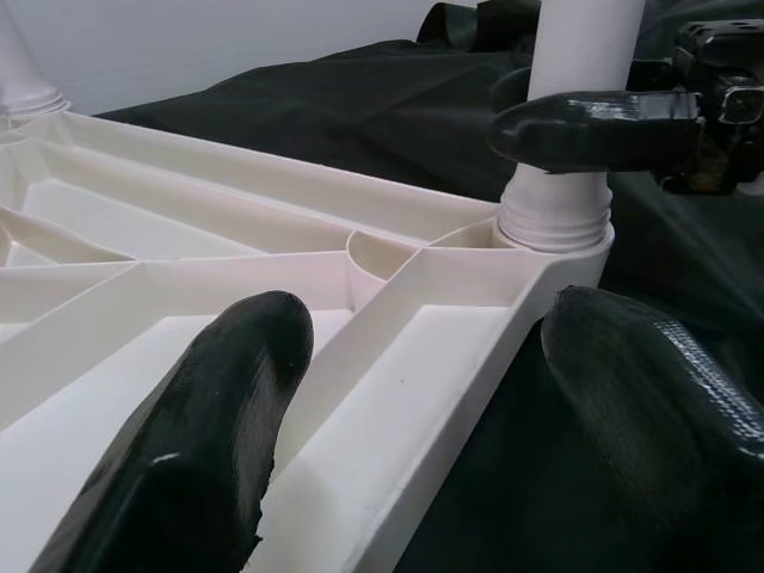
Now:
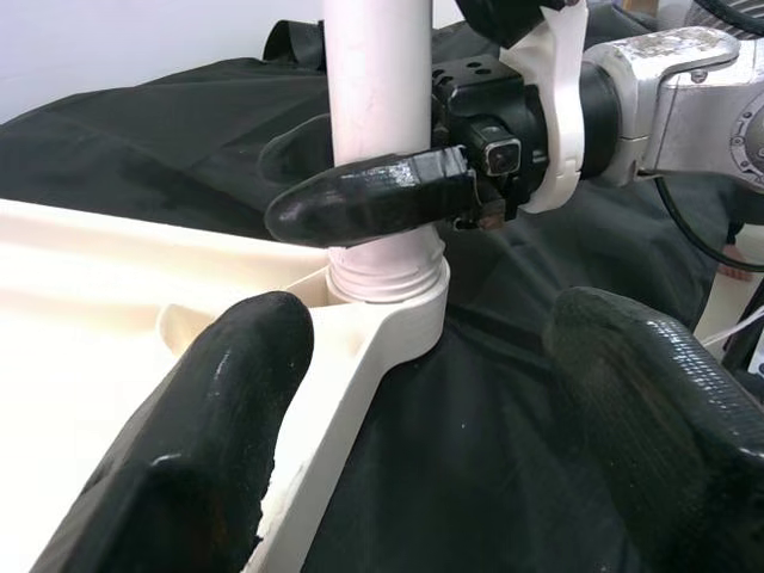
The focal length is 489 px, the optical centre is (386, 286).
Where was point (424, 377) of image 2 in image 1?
hidden
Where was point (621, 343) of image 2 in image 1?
on the gripper
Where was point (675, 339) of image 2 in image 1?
on the gripper
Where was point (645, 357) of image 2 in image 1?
on the gripper
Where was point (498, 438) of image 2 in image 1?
hidden
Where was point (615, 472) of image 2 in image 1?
on the gripper
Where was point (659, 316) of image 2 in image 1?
on the gripper
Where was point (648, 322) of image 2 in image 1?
on the gripper
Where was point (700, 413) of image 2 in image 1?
on the gripper
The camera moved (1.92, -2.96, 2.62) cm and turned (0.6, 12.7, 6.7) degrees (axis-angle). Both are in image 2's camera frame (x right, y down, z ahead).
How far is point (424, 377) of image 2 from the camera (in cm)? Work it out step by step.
Same point in image 1: hidden, so can't triangulate
Depth by eye ≈ 20.7 cm
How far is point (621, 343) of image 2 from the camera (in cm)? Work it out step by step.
Same point in image 1: it moves with the camera, so can't triangulate
Depth by eye ≈ 7.3 cm
